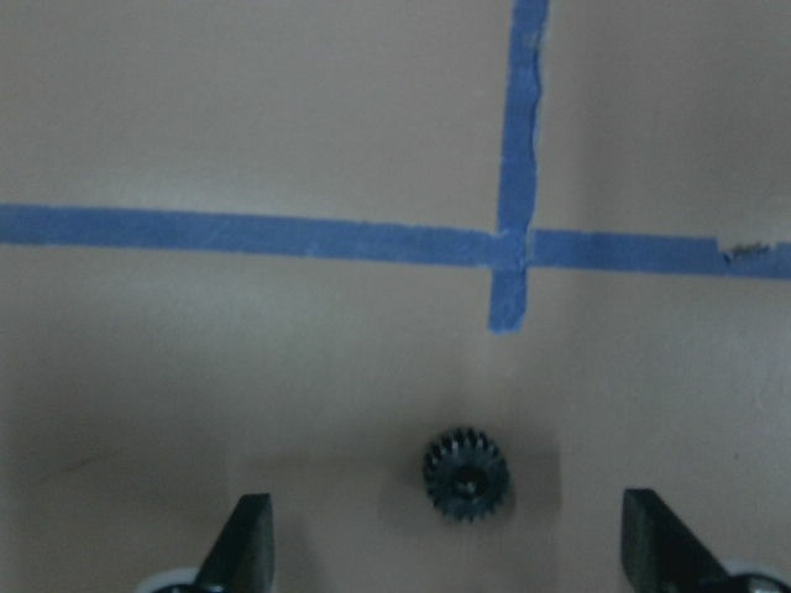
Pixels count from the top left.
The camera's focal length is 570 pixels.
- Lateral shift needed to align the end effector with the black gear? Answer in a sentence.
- The off-center distance of the black gear from the gripper centerline is 5 millimetres right.
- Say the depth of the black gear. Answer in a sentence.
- Judging by eye, the black gear is 152 millimetres from the camera.
